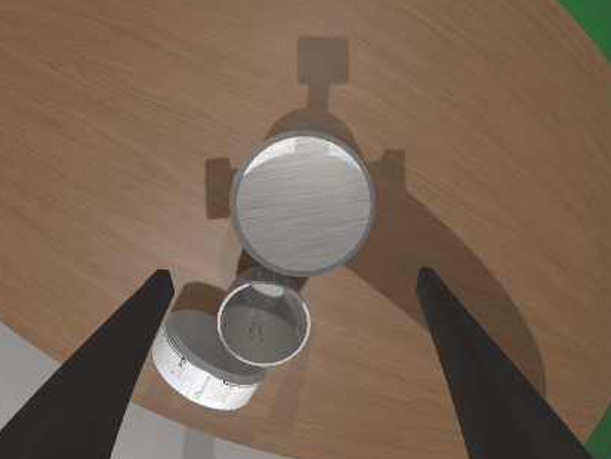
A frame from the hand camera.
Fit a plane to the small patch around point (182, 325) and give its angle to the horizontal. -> 90 deg
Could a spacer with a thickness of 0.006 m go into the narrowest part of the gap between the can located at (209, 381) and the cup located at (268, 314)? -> yep
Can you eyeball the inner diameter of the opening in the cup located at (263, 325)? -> 0.054 m
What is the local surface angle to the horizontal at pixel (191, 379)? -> 11 deg
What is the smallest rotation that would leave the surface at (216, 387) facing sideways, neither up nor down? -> 78 deg
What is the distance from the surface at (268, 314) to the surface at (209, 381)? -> 0.086 m
